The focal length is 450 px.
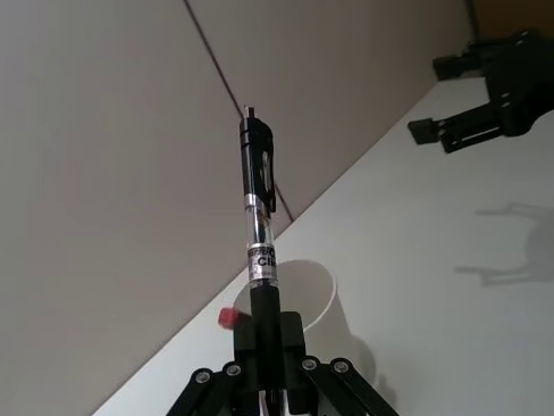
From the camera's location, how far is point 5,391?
439mm

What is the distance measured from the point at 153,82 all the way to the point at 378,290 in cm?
32.9

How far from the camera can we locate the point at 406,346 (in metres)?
0.408

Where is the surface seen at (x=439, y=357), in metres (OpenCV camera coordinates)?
(0.135, 0.124, 0.390)

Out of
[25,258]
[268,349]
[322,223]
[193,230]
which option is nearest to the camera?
[268,349]

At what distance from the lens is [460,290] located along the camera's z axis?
441 millimetres

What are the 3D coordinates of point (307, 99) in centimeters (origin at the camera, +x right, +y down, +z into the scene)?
(4.2, -15.5, 63.3)

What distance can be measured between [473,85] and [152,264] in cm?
62.1

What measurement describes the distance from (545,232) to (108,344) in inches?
18.84

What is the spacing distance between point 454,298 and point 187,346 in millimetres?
285

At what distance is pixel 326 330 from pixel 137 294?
275 mm

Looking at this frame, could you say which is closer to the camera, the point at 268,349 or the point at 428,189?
the point at 268,349

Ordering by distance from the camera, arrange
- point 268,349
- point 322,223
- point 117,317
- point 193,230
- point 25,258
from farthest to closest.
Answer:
point 322,223 → point 193,230 → point 117,317 → point 25,258 → point 268,349

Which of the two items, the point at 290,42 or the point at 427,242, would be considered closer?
the point at 427,242

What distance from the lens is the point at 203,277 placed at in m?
0.569

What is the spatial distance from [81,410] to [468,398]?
0.391 metres

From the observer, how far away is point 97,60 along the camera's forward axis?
441 millimetres

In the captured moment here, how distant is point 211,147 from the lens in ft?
1.791

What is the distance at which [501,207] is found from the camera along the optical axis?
1.704 ft

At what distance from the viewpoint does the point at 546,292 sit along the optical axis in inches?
16.21

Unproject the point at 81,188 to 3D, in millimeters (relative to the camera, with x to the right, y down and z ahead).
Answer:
(-205, -21, 454)

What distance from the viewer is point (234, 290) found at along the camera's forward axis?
0.563 meters

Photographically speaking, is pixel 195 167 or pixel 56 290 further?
pixel 195 167
